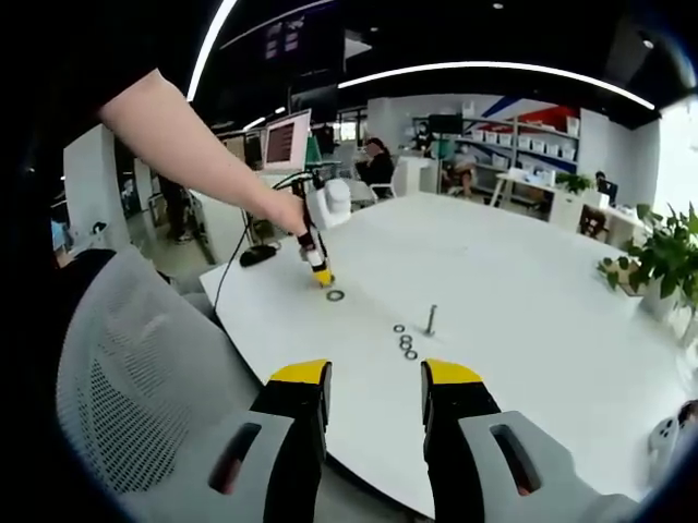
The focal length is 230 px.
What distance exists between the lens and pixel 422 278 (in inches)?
19.44

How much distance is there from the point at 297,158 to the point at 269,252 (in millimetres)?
381

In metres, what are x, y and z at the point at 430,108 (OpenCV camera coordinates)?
(1.682, -3.975, 4.831)

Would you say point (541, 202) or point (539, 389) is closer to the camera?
point (539, 389)

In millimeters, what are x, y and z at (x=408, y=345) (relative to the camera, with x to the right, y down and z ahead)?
(66, 129, 333)

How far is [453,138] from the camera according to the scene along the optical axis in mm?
4609

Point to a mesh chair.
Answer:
[131,380]

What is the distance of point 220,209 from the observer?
1.730 meters

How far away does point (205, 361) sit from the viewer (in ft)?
0.813

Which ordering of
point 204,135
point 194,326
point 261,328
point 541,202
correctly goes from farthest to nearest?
point 541,202 > point 261,328 > point 194,326 > point 204,135

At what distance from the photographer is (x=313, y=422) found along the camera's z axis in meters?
0.065

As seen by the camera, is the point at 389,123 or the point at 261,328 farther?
the point at 389,123

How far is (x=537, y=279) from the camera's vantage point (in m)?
0.461

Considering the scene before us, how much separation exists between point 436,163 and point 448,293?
385.3 cm

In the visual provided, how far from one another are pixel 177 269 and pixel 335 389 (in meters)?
2.728

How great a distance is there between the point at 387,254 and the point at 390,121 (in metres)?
6.159

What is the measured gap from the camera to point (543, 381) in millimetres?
230

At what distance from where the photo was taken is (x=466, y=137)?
179.76 inches
